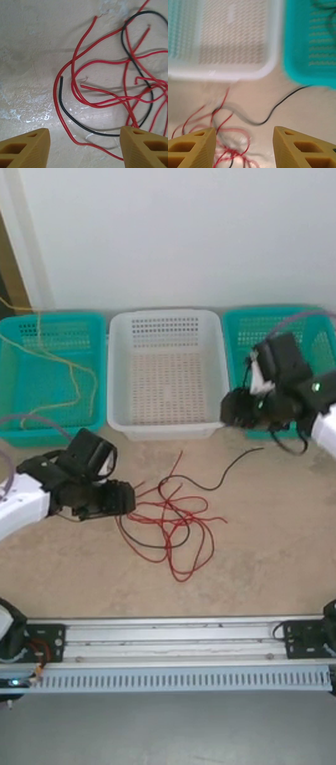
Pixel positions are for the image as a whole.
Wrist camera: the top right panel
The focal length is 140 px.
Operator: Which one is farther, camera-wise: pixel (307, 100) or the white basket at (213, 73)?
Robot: Pixel (307, 100).
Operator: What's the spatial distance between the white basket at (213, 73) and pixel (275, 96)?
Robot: About 5.8 inches.
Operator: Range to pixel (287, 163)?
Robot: About 2.7 inches.
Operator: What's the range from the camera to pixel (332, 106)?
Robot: About 10.9 inches.
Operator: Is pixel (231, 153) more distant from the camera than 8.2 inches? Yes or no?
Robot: Yes.
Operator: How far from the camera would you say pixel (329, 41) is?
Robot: About 11.1 inches.
